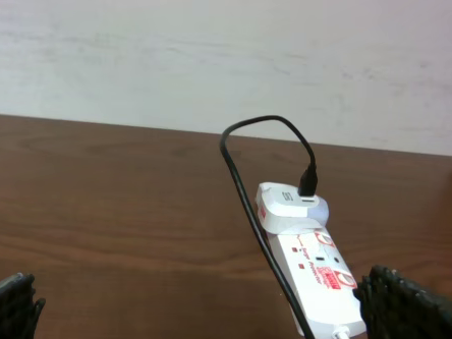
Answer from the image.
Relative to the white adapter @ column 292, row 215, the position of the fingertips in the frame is lower.
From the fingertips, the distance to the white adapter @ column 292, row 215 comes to 27 cm.
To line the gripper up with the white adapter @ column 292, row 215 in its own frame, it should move 11 cm to the right and 10 cm down.
